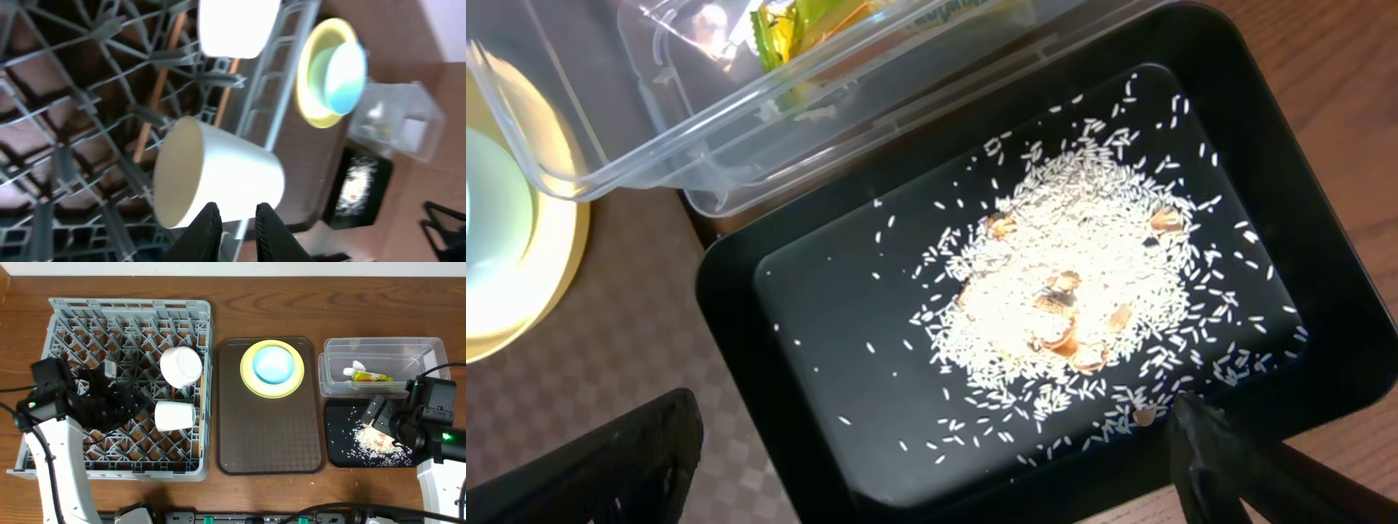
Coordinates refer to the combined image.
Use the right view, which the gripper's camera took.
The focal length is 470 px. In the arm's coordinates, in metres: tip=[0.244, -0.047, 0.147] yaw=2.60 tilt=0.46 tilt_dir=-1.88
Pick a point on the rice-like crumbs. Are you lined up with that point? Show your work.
Rice-like crumbs: pixel (1078, 284)
Going straight down, the gripper lands at: (963, 331)
Offset right in the picture ≈ 0.058 m
Offset up in the picture ≈ 0.026 m
Picture right, in the arm's axes = (cos(yaw), sin(yaw)) = (cos(2.60), sin(2.60)) = (-0.857, 0.516)
Picture up, in the arm's axes = (-sin(yaw), cos(yaw)) = (-0.516, -0.857)
Move = offset right × picture right + offset up × picture up = 0.058 × (-0.857, 0.516) + 0.026 × (-0.516, -0.857) = (-0.063, 0.008) m
Goal = tip + move = (0.244, -0.047) + (-0.063, 0.008) = (0.181, -0.039) m
Distance to move = √((-0.063)² + 0.008²) = 0.064 m
Lined up (within 0.02 m)? 0.064 ≥ 0.02, so no
